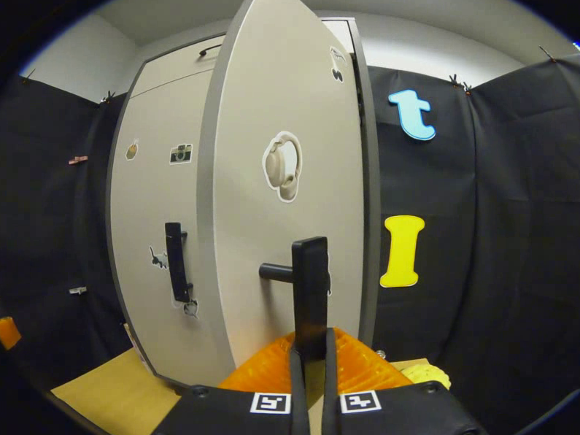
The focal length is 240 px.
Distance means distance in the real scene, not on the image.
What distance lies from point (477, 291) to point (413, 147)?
0.580 m

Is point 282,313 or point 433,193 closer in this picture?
point 282,313

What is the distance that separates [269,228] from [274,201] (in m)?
0.018

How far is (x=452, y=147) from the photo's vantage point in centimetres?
59.3

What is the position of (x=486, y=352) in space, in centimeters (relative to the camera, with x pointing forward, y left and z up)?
(44.8, -66.4, -52.9)

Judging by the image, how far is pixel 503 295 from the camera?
0.468m

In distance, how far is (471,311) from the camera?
565mm

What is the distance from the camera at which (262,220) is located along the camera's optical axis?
0.422ft

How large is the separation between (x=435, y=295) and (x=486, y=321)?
9.87 inches

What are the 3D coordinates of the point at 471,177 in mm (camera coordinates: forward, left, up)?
(582, -585, 156)

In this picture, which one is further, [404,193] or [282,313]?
[404,193]

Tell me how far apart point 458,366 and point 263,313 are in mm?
967

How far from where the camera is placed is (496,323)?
46.2 centimetres

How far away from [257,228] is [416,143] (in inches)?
27.10

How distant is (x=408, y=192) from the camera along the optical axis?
24.32 inches

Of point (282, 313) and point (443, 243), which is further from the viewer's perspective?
point (443, 243)

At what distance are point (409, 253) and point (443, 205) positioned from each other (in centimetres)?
20.2

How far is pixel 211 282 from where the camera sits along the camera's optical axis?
0.104m

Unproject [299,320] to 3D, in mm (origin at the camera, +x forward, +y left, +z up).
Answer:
(103, -4, -56)

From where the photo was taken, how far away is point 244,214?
0.119 m

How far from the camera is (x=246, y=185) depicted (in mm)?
121
